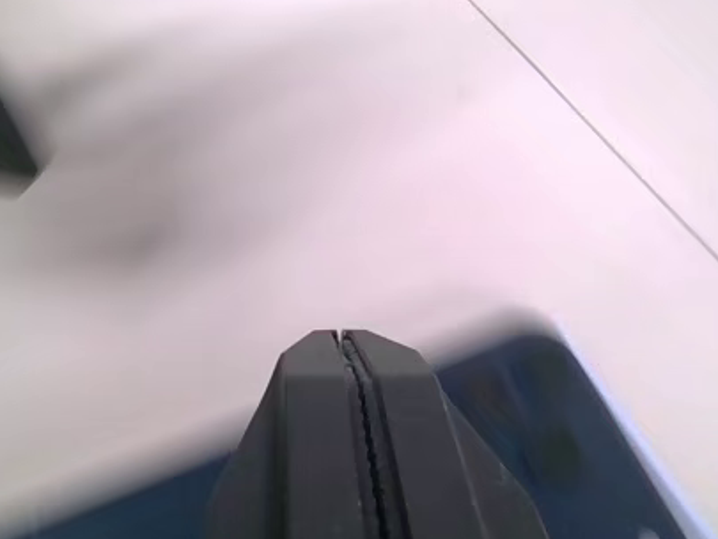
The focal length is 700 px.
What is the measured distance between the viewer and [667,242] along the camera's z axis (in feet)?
0.854

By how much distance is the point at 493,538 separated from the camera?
0.204 ft

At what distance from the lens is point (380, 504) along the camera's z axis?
63mm

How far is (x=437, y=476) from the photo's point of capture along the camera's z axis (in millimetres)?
65

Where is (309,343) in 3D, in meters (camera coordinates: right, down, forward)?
(-0.006, 0.009, 0.088)

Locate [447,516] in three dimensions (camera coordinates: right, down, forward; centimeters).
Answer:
(0.8, 2.2, 6.1)

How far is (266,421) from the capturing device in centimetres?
7.2

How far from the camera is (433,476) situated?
65 millimetres

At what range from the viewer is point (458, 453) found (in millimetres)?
68

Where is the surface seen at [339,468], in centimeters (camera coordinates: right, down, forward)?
(-0.2, 1.8, 6.4)

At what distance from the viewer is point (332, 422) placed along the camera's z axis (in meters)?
0.069

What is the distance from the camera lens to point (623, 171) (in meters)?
0.278
